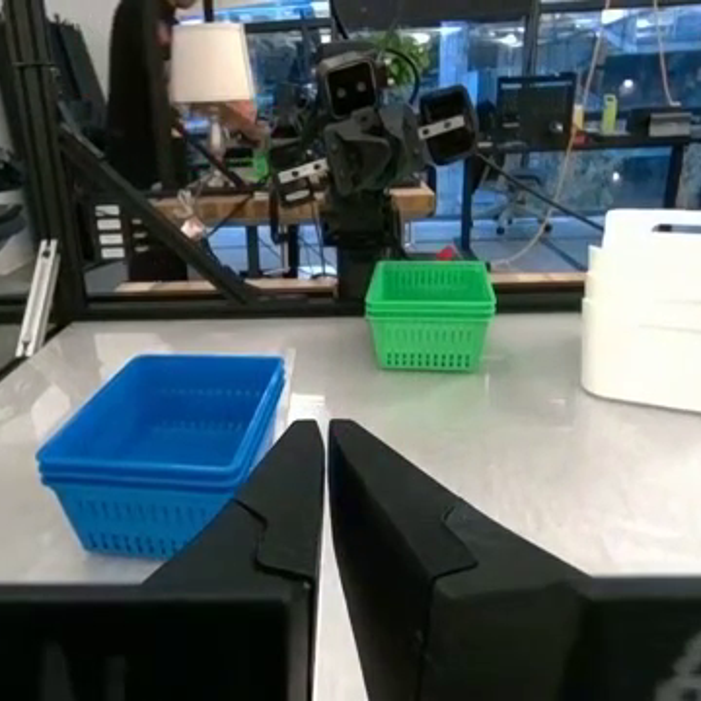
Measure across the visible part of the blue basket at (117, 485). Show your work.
Physical size: about 17.0 cm
Edge pixels: (77, 533), (253, 356)
Apparent size = sqrt((253 - 77)^2 + (533 - 356)^2) = 250 px
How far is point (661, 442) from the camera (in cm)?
45.9
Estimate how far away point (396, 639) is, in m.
0.070
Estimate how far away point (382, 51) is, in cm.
56.2
